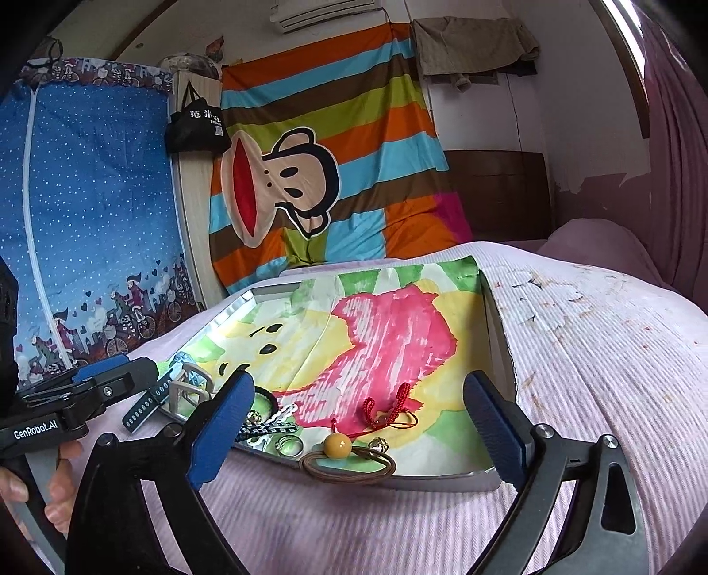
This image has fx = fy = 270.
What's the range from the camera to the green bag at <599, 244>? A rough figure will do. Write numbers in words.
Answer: No green bag visible.
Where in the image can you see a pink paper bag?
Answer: Not found.
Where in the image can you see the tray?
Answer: <498, 336>
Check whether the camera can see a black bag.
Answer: Yes.
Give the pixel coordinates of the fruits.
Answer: Not visible.
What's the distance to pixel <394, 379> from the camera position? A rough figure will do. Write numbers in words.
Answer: Twenty-two centimetres.
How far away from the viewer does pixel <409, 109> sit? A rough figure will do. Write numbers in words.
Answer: One hundred twenty centimetres.
